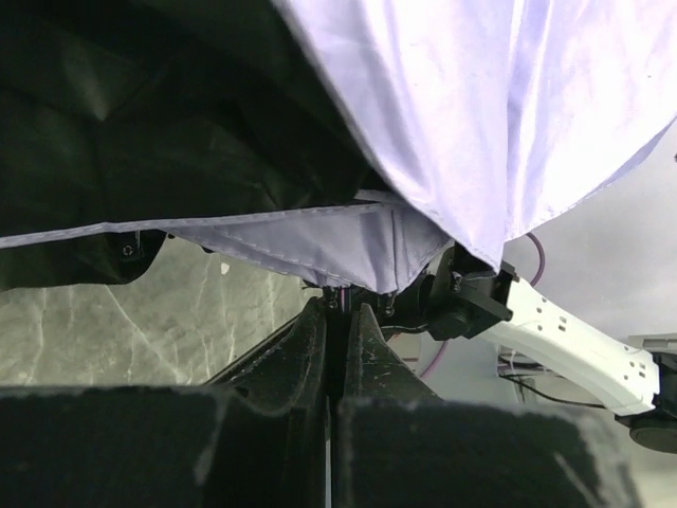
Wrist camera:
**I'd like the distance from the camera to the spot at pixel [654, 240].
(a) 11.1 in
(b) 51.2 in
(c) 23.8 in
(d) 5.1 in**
c

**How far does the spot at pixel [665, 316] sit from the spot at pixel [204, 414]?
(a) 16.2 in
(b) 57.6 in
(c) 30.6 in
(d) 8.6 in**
c

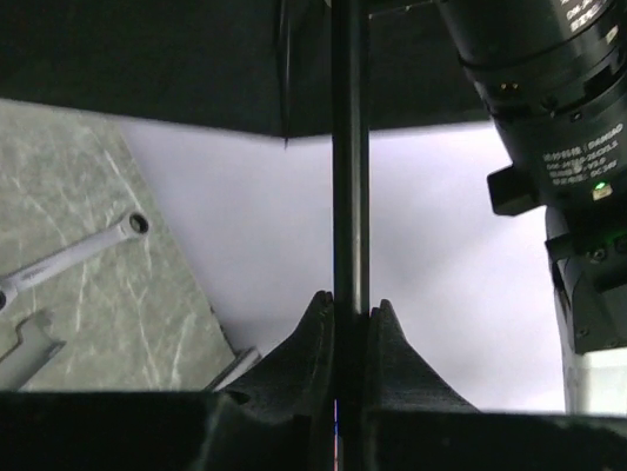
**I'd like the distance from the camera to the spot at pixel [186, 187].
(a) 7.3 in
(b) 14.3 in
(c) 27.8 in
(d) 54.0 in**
c

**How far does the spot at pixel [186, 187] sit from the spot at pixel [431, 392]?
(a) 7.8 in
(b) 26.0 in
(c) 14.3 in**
b

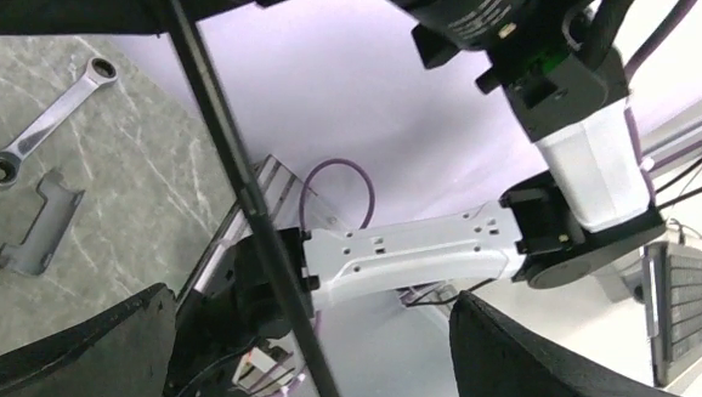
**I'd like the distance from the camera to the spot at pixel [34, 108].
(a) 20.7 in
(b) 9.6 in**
a

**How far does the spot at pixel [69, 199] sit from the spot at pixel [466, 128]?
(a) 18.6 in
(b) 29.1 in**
a

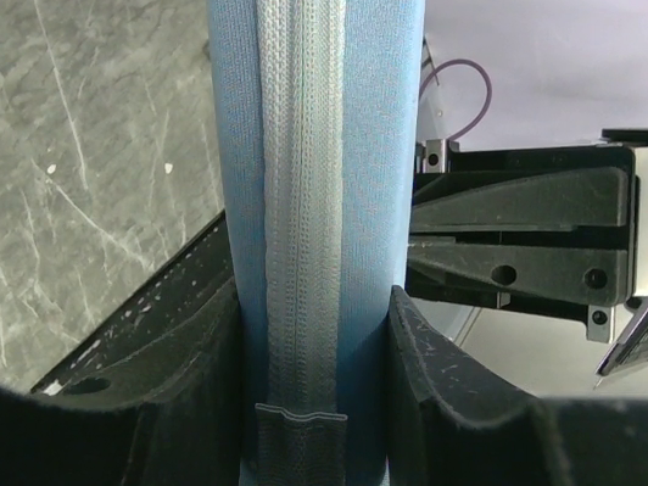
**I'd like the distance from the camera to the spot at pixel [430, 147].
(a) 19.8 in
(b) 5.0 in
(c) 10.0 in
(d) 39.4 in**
c

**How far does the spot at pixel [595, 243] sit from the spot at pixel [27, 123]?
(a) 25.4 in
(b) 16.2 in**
b

